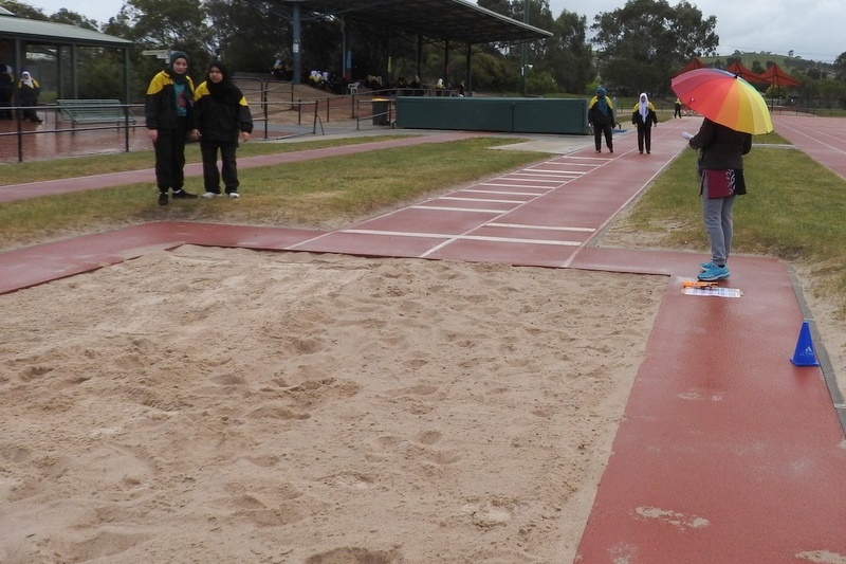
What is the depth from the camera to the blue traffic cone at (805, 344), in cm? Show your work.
Opposite edges: (803, 321), (815, 366)
Real size parallel to the image plane ≈ 30.4 cm
Size in the image = √((815 − 803)² + (366 − 321)²) = 47 px
Focal length ≈ 940 px
Depth = focal length × real size ÷ size in the image = 940 × 30.4 ÷ 47 = 608.0 cm
